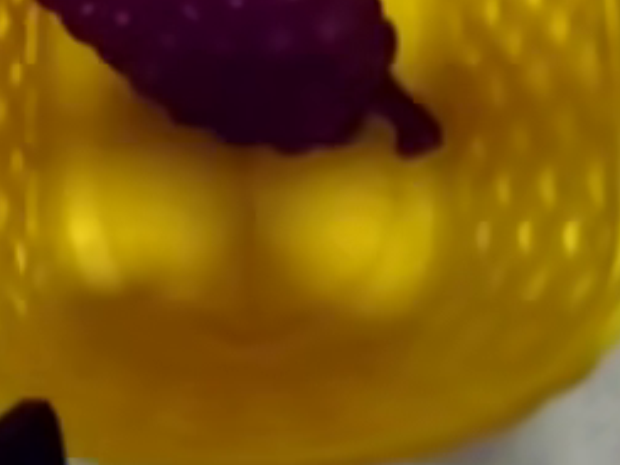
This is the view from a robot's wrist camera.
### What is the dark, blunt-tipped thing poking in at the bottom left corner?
Probably a gripper finger

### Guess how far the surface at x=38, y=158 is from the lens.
It's roughly 28.8 cm from the lens.

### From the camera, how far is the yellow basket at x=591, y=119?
Looks like 24.5 cm.

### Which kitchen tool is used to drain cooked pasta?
A colander

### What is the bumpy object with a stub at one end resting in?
A yellow basket-like container

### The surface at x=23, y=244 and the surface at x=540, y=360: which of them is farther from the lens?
The surface at x=23, y=244, I'd say.

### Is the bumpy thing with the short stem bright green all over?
No, the bumpy thing is dark purple.

